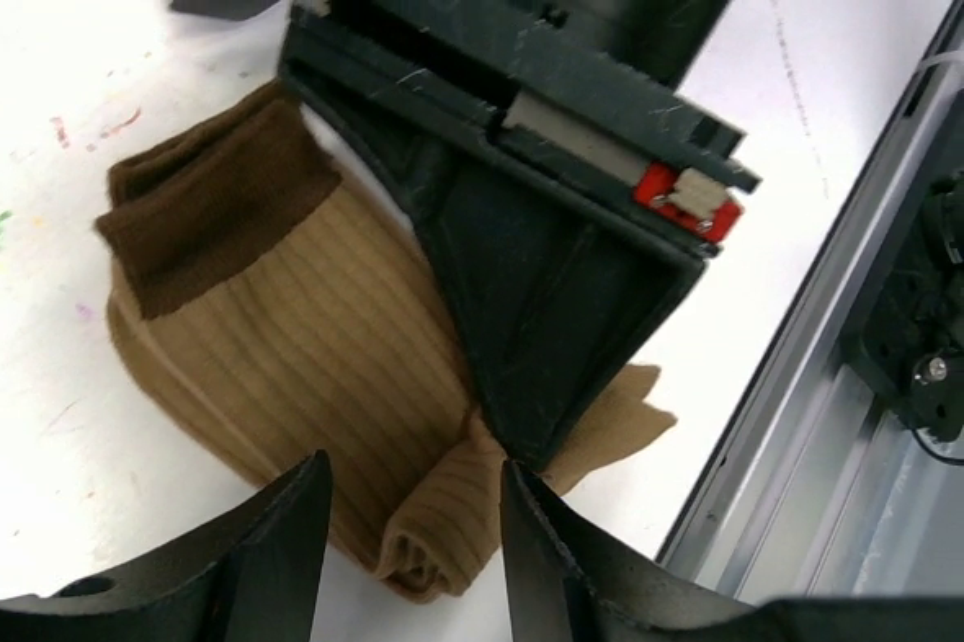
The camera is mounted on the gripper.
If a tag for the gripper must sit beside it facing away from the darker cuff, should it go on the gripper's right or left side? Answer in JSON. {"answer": "right"}
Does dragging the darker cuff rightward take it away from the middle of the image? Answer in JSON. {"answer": "no"}
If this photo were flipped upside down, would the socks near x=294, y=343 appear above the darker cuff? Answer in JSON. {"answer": "yes"}
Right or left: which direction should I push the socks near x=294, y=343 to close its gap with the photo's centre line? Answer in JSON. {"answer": "right"}
